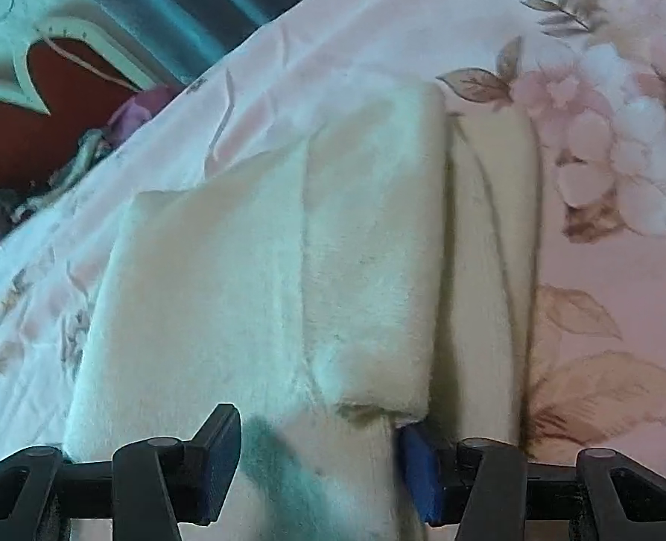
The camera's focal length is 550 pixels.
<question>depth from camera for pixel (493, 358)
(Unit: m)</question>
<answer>0.144 m.</answer>
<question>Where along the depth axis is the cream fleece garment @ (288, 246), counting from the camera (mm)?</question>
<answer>179 mm.</answer>
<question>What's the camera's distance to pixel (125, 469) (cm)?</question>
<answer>8.5 cm.</answer>
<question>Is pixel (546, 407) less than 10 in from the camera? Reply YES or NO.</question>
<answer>YES.</answer>
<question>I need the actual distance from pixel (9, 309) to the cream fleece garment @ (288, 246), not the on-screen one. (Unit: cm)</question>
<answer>46.4 cm.</answer>
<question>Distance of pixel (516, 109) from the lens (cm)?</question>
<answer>21.9 cm.</answer>
